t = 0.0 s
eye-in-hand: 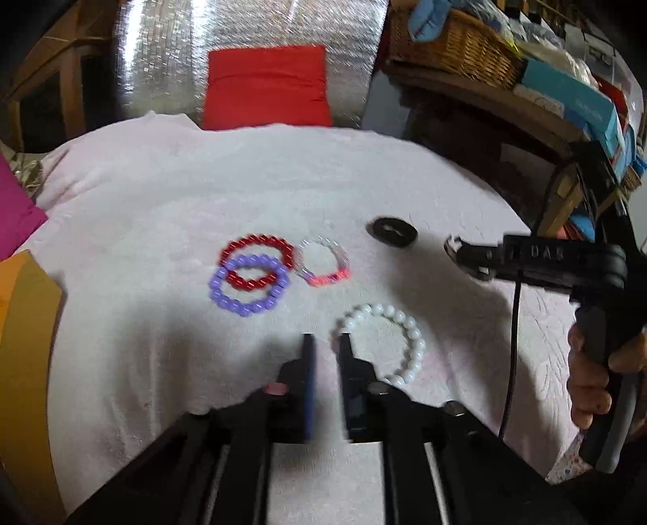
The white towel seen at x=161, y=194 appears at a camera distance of 269mm.
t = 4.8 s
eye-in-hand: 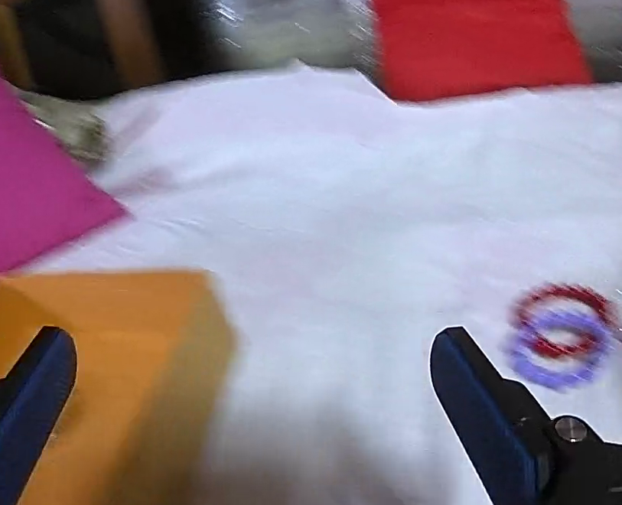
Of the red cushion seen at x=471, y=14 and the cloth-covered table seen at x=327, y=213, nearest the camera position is the cloth-covered table.
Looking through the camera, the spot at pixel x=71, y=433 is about 253mm away.
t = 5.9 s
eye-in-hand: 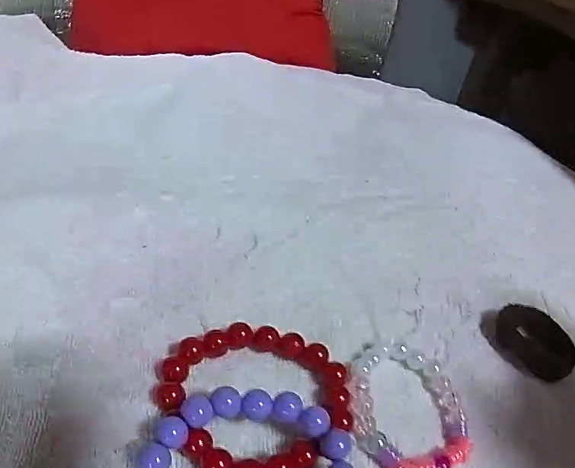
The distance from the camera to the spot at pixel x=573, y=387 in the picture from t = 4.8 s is 224mm.
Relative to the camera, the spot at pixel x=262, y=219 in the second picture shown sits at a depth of 462mm.
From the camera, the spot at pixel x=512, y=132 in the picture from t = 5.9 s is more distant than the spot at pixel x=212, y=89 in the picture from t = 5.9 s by 174mm.
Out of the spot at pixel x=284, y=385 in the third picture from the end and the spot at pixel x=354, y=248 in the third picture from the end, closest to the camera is the spot at pixel x=284, y=385 in the third picture from the end.
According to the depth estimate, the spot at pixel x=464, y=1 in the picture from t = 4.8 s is 755mm from the camera.
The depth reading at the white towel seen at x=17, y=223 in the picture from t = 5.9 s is 196mm.
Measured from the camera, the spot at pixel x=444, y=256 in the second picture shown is 345mm away.
